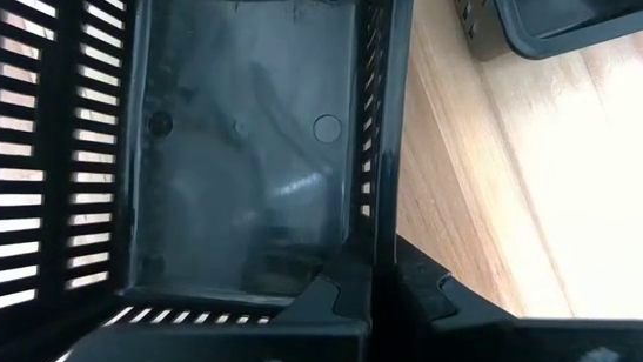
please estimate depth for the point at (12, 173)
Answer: Somewhere near 12.7 cm.
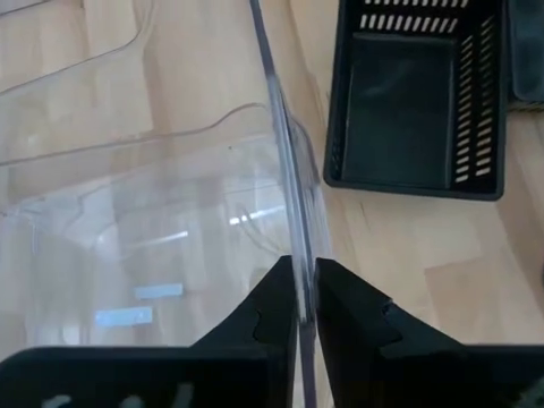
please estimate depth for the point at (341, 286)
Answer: Somewhere near 8.3 cm.
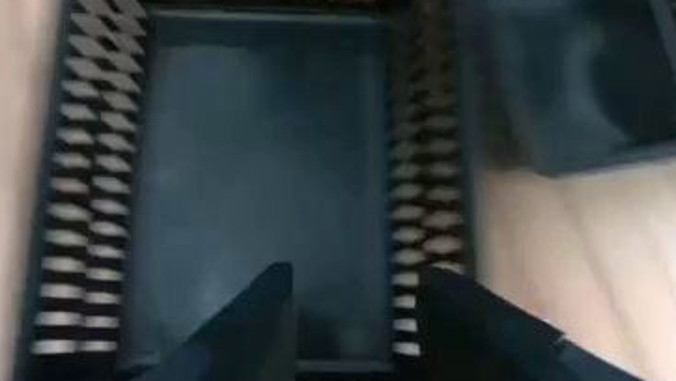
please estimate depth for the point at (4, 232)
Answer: Somewhere near 19.5 cm.
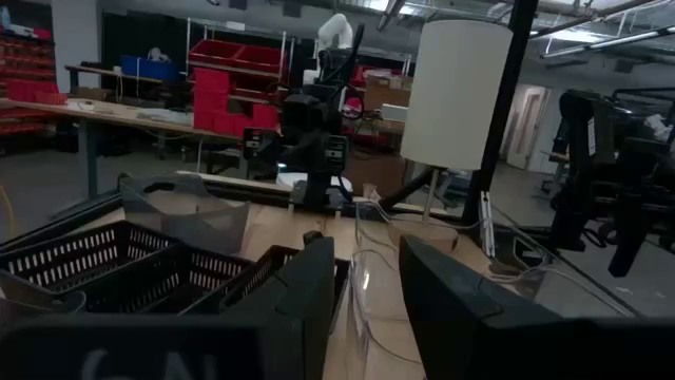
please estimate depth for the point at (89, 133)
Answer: Somewhere near 247.1 cm.
